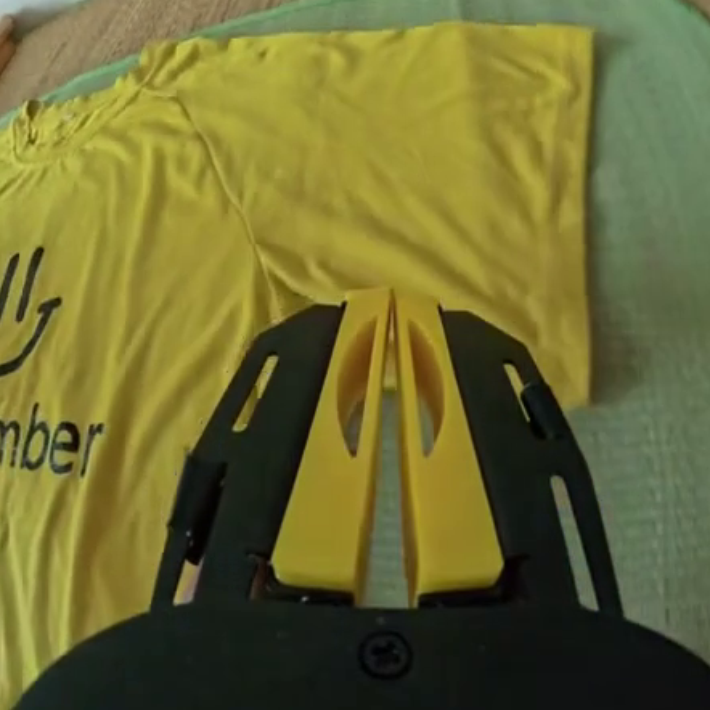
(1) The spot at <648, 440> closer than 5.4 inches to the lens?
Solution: no
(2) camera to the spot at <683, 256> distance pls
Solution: 8.4 inches
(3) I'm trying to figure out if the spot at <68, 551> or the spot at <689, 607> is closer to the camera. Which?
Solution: the spot at <689, 607>
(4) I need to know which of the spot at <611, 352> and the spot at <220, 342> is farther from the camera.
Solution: the spot at <220, 342>
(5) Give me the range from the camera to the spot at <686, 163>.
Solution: 8.9 inches
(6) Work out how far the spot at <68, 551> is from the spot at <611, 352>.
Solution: 14.4 inches
